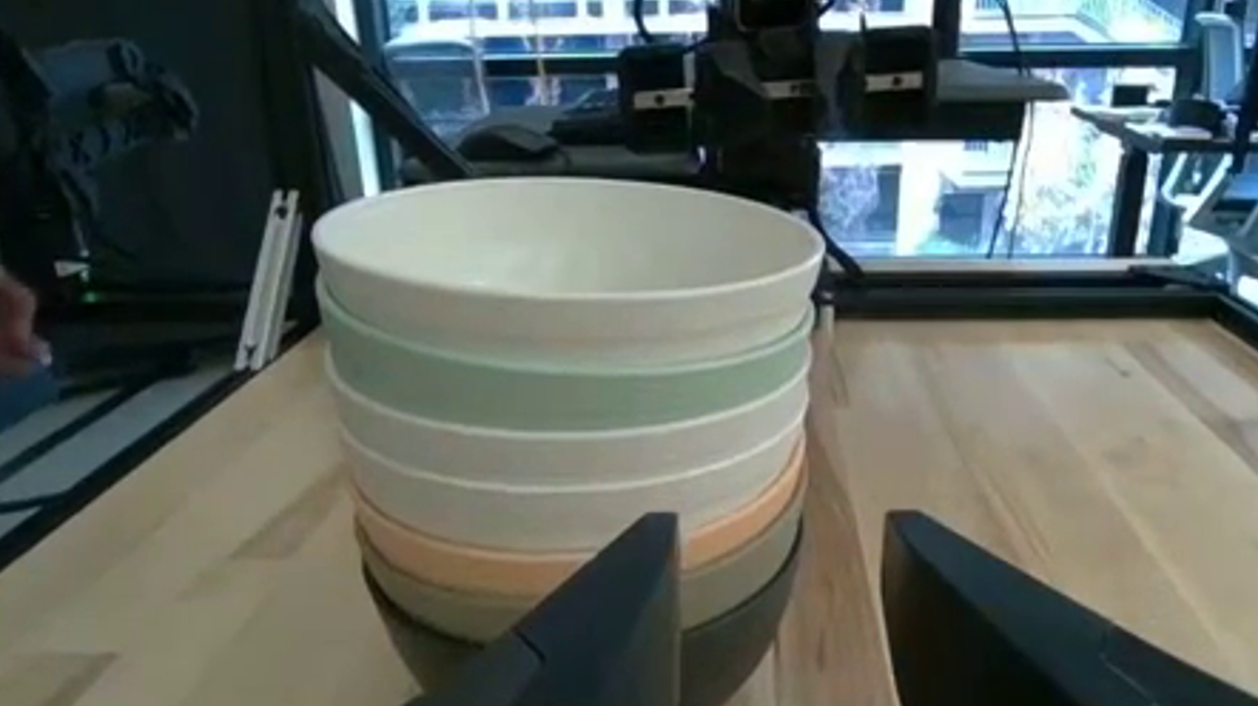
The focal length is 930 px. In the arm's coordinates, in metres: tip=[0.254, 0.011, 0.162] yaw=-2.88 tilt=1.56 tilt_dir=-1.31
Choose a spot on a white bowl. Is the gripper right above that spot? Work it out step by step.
White bowl: at (559, 271)
Going straight down, the gripper lands: below the image
Offset right in the image ≈ -0.064 m
Offset up in the image ≈ 0.239 m
Image right, in the arm's axes = (cos(yaw), sin(yaw)) = (cos(-2.88), sin(-2.88)) = (-0.966, -0.259)
Image up, in the arm's axes = (-sin(yaw), cos(yaw)) = (0.259, -0.966)
Move = offset right × image right + offset up × image up = -0.064 × (-0.966, -0.259) + 0.239 × (0.259, -0.966) = (0.124, -0.214) m
Goal = tip + move = (0.254, 0.011) + (0.124, -0.214) = (0.378, -0.203) m
Length of the move = √(0.124² + (-0.214)²) = 0.247 m
Lined up (within 0.02 m)? 0.247 ≥ 0.02, so no
